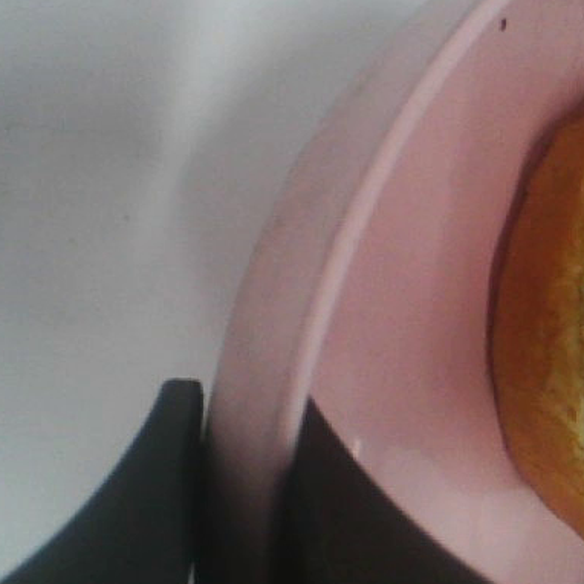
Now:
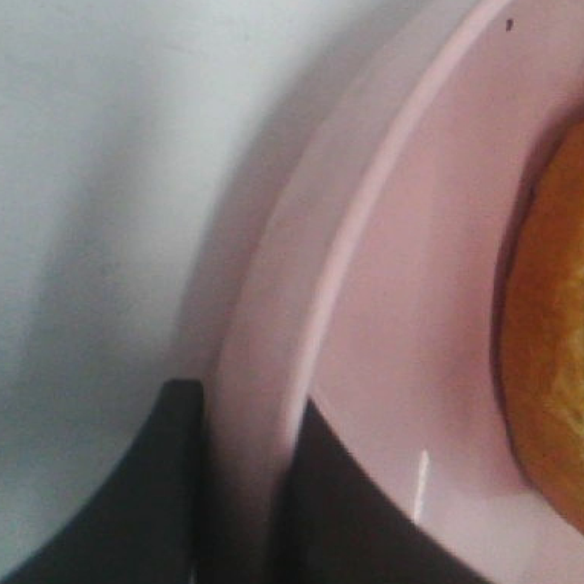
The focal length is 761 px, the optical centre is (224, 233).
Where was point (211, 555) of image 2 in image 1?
on the gripper
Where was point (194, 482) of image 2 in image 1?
on the gripper
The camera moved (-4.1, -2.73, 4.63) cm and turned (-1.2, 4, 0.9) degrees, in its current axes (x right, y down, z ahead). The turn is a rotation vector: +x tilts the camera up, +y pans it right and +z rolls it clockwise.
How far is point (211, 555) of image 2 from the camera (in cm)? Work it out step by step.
In image 1: it moves with the camera, so can't triangulate
Depth: about 9.4 cm
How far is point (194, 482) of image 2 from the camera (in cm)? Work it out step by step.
In image 1: it moves with the camera, so can't triangulate
Depth: about 9.2 cm
